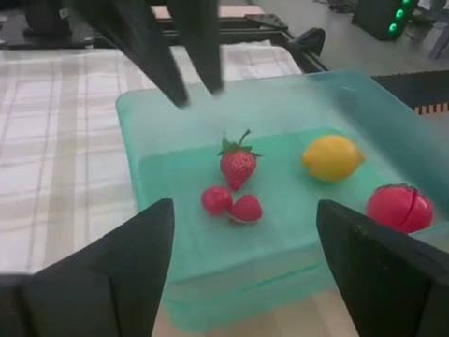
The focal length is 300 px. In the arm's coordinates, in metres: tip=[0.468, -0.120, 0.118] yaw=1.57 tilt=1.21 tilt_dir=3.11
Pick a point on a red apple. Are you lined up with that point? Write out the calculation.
Red apple: pixel (398, 207)
Going straight down, the gripper lands at: (221, 293)
Error right in the picture ≈ 0.141 m
Error up in the picture ≈ 0.085 m
Picture right, in the arm's axes = (cos(yaw), sin(yaw)) = (cos(1.57), sin(1.57)) = (0.001, 1.000)
Picture up, in the arm's axes = (-sin(yaw), cos(yaw)) = (-1.000, 0.001)
Move = error right * picture right + error up * picture up = 0.141 * (0.001, 1.000) + 0.085 * (-1.000, 0.001) = (-0.085, 0.141) m
Target = tip + move = (0.468, -0.120) + (-0.085, 0.141) = (0.383, 0.021) m
Length of the move = sqrt((-0.085)^2 + 0.141^2) = 0.165 m
Lined up (within 0.02 m)? 0.165 >= 0.02, so no
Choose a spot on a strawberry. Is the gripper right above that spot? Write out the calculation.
Strawberry: pixel (238, 159)
Going straight down, the gripper lands at: (221, 293)
Error right in the picture ≈ 0.020 m
Error up in the picture ≈ 0.134 m
Picture right, in the arm's axes = (cos(yaw), sin(yaw)) = (cos(1.57), sin(1.57)) = (0.001, 1.000)
Picture up, in the arm's axes = (-sin(yaw), cos(yaw)) = (-1.000, 0.001)
Move = error right * picture right + error up * picture up = 0.020 * (0.001, 1.000) + 0.134 * (-1.000, 0.001) = (-0.134, 0.020) m
Target = tip + move = (0.468, -0.120) + (-0.134, 0.020) = (0.334, -0.100) m
Length of the move = sqrt((-0.134)^2 + 0.020^2) = 0.135 m
Lined up (within 0.02 m)? 0.135 >= 0.02, so no
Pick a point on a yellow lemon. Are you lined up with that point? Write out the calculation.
Yellow lemon: pixel (331, 155)
Going straight down, the gripper lands at: (221, 293)
Error right in the picture ≈ 0.104 m
Error up in the picture ≈ 0.140 m
Picture right, in the arm's axes = (cos(yaw), sin(yaw)) = (cos(1.57), sin(1.57)) = (0.001, 1.000)
Picture up, in the arm's axes = (-sin(yaw), cos(yaw)) = (-1.000, 0.001)
Move = error right * picture right + error up * picture up = 0.104 * (0.001, 1.000) + 0.140 * (-1.000, 0.001) = (-0.140, 0.104) m
Target = tip + move = (0.468, -0.120) + (-0.140, 0.104) = (0.328, -0.016) m
Length of the move = sqrt((-0.140)^2 + 0.104^2) = 0.174 m
Lined up (within 0.02 m)? 0.174 >= 0.02, so no
